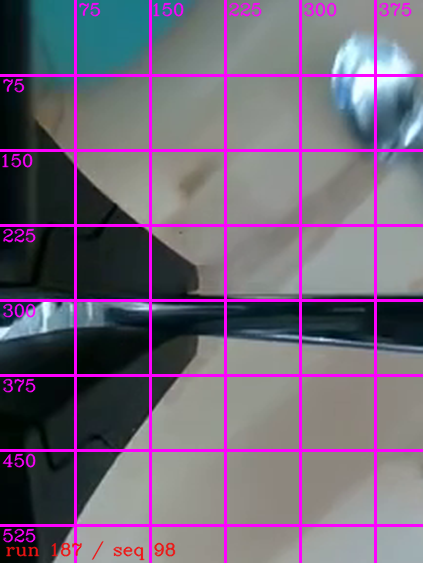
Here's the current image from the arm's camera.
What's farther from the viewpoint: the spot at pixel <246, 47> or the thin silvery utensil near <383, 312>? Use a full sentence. Seen from the camera, of the spot at pixel <246, 47> and the thin silvery utensil near <383, 312> the further one is the spot at pixel <246, 47>.
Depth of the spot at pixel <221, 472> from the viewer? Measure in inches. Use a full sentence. The camera is separated from the spot at pixel <221, 472> by 9.7 in.
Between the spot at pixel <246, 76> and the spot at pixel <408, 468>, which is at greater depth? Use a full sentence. Measured from the camera, the farther of the spot at pixel <246, 76> and the spot at pixel <408, 468> is the spot at pixel <246, 76>.
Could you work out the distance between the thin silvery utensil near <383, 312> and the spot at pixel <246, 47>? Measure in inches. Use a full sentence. In the real scene, the thin silvery utensil near <383, 312> and the spot at pixel <246, 47> are separated by 8.5 in, point to point.
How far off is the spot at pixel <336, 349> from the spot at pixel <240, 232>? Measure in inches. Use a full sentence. The 3D distance between the spot at pixel <240, 232> and the spot at pixel <336, 349> comes to 2.4 in.
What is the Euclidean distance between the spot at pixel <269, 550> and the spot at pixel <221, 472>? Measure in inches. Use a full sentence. Measured point to point, the spot at pixel <269, 550> and the spot at pixel <221, 472> are 1.3 in apart.
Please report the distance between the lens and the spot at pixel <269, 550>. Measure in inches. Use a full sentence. The estimated depth of the spot at pixel <269, 550> from the camera is 9.3 in.
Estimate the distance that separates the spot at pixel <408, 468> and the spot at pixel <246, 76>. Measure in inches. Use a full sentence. As the crow flies, the spot at pixel <408, 468> to the spot at pixel <246, 76> is 6.8 in.
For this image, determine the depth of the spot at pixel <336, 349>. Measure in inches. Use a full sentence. The depth at the spot at pixel <336, 349> is 9.6 in.
